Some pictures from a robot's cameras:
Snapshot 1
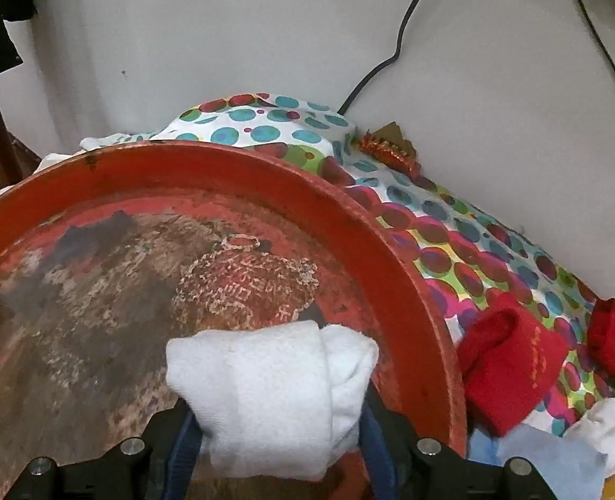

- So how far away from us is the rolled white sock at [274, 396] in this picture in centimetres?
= 8.6
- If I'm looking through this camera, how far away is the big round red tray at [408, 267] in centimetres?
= 16.2
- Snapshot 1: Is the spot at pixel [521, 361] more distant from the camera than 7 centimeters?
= yes
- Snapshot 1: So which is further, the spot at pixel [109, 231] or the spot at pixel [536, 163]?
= spot at pixel [536, 163]
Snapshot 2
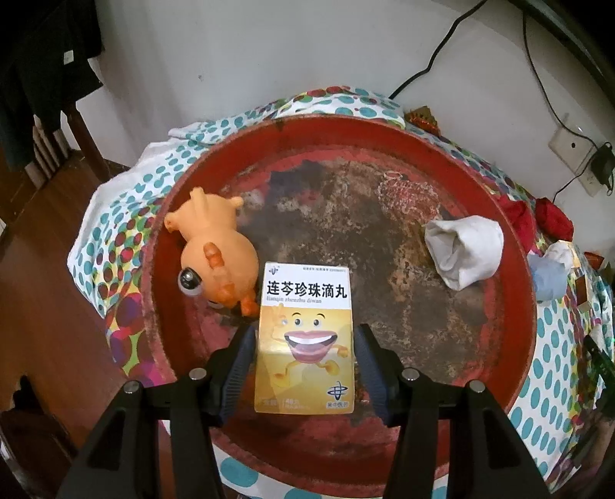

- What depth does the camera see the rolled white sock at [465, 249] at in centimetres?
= 14.0
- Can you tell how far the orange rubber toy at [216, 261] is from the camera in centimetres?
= 10.8
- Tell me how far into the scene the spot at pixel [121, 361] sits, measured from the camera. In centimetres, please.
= 12.3
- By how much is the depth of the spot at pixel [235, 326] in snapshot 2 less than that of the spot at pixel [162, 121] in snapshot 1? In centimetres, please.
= 35.4
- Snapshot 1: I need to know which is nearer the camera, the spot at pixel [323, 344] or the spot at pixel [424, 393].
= spot at pixel [323, 344]
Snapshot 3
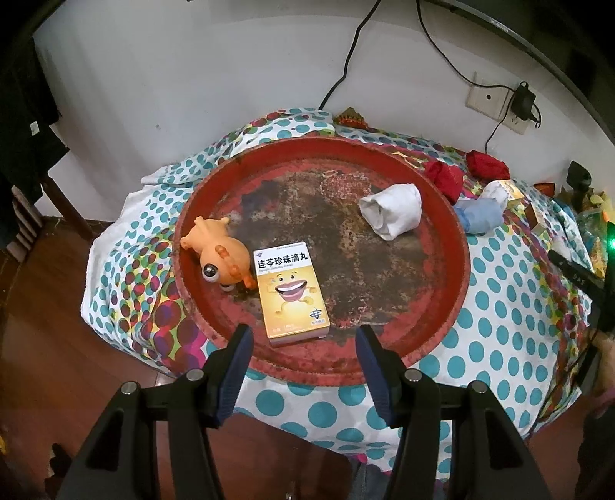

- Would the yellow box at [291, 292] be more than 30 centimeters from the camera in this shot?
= no
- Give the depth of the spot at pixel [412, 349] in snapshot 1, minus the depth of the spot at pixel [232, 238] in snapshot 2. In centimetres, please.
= 2.6
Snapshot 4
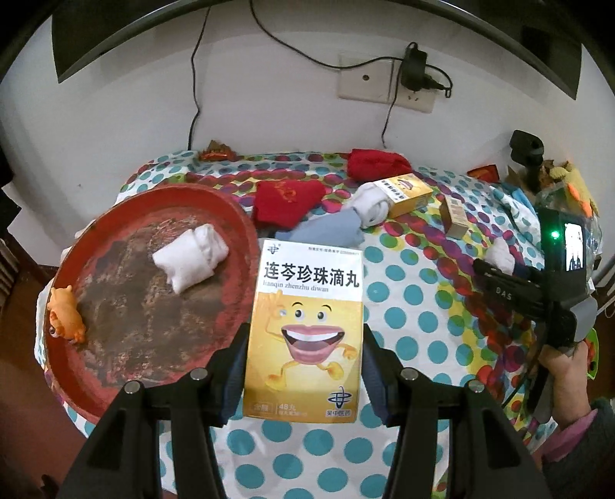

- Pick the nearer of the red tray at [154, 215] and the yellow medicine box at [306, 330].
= yellow medicine box
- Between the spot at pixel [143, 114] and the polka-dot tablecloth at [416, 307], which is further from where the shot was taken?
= spot at pixel [143, 114]
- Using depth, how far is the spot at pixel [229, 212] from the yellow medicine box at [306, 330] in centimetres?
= 21.3
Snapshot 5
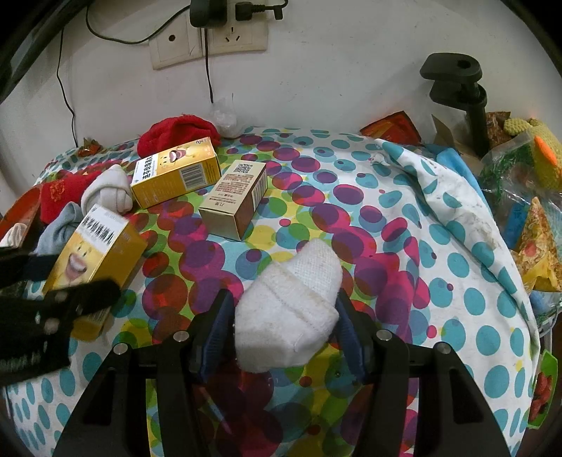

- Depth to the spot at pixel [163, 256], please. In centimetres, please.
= 14.4
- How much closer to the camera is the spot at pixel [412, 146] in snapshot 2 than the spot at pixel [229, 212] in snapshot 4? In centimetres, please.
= 4.5
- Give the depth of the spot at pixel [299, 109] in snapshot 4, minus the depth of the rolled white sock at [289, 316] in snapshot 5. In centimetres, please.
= 25.4
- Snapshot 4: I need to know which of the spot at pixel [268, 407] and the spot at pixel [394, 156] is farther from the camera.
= spot at pixel [394, 156]
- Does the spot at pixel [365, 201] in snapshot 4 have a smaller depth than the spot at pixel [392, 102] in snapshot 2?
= yes
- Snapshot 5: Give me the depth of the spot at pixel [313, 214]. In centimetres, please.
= 16.7
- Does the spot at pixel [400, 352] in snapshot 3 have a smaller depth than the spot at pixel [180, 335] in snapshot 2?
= no
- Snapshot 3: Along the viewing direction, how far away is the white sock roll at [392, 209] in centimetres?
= 22.8
